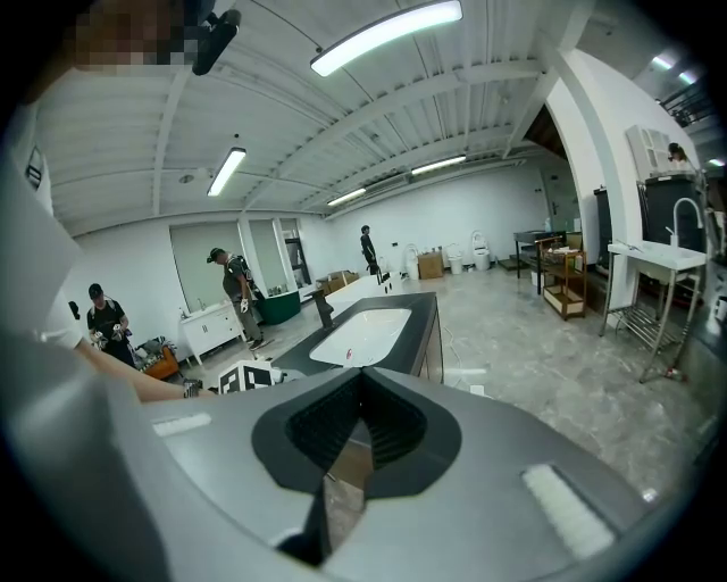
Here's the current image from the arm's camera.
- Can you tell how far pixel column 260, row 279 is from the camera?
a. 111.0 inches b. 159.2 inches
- b
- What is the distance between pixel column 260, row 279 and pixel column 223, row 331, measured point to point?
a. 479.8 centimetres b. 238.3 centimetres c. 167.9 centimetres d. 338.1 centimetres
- c
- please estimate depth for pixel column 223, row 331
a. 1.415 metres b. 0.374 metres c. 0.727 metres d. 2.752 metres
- d
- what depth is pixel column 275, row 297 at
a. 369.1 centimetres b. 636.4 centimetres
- a
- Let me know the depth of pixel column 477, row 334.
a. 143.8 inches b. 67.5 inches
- b
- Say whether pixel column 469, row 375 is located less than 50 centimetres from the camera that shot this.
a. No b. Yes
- a
